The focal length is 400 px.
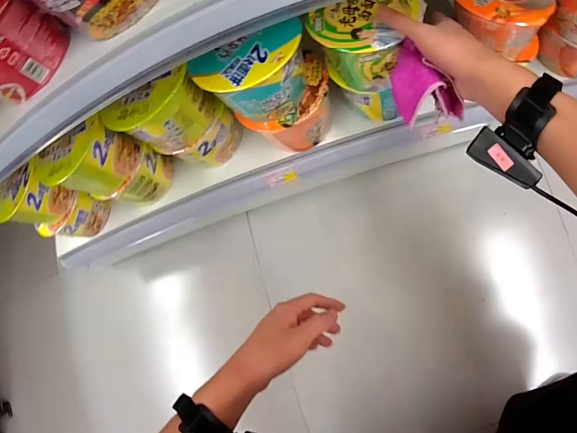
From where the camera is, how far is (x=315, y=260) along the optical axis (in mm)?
754

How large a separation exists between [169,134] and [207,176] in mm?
161

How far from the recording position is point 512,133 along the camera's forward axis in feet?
1.001

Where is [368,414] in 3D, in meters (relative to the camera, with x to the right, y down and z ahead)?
(0.136, 0.363, 0.656)

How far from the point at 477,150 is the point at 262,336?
274mm

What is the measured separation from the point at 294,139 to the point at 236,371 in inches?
13.00

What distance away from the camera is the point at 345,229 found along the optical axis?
759 mm

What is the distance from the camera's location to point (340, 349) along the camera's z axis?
2.305 ft

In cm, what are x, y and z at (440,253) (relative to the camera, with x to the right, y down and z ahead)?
(28.6, 6.9, 71.2)

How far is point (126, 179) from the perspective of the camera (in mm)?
570

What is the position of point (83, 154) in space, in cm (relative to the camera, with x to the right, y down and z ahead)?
(-26.8, -8.4, 46.6)

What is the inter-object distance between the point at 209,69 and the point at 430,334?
1.905 feet

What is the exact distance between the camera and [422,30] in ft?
1.120

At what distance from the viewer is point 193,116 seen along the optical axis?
504 mm

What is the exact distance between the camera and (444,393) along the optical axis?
63.2 centimetres

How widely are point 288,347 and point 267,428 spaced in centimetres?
43.3

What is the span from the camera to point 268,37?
1.391ft
